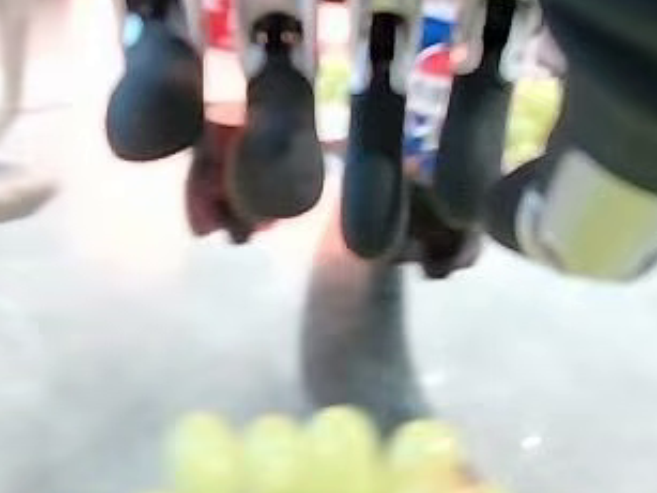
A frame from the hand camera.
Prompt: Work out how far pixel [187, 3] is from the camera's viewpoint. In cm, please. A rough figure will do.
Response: about 13 cm

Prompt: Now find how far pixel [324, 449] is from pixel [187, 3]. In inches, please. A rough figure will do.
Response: about 3 in

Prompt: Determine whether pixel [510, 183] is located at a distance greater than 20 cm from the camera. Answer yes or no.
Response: no

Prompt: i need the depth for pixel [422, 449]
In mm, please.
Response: about 104 mm

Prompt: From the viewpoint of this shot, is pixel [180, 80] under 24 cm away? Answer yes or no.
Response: yes

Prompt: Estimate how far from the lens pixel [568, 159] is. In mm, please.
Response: about 74 mm

